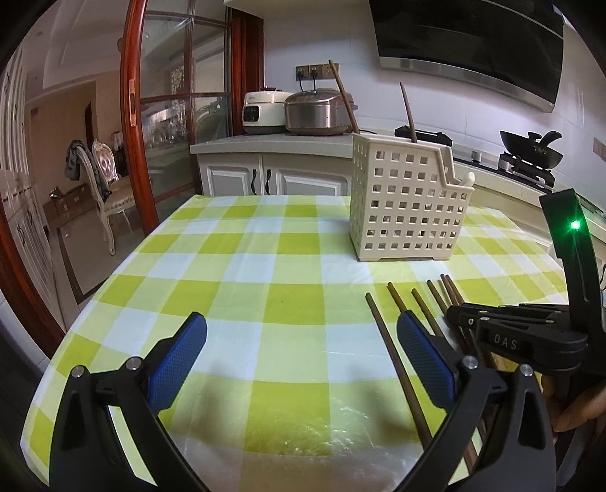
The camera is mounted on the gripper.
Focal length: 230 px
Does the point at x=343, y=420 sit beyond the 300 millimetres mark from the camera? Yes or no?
No.
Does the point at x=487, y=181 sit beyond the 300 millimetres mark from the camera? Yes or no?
Yes.
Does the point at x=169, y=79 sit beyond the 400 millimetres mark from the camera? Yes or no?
Yes.
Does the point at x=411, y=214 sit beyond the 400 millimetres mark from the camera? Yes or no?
No.
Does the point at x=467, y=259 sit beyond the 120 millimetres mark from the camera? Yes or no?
Yes.
